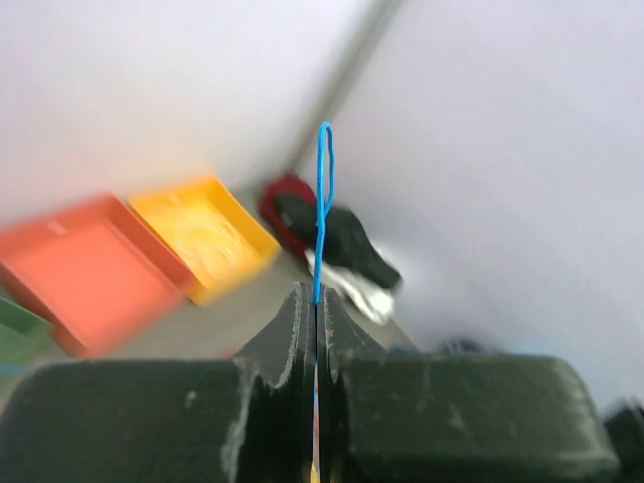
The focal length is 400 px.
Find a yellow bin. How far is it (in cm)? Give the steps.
Location: (199, 220)
Edges: (180, 186), (242, 282)
Size in pixels = √((242 − 180)² + (282 − 186)²) = 114 px
True size ≈ 21.1 cm
Distance from the camera = focal length × true size ÷ size in pixels = 400 × 21.1 ÷ 114 = 74.0 cm
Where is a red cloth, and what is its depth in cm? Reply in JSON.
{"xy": [289, 185], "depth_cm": 87.7}
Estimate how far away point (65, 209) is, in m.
0.568
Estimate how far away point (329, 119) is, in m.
0.849
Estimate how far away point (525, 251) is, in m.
0.687
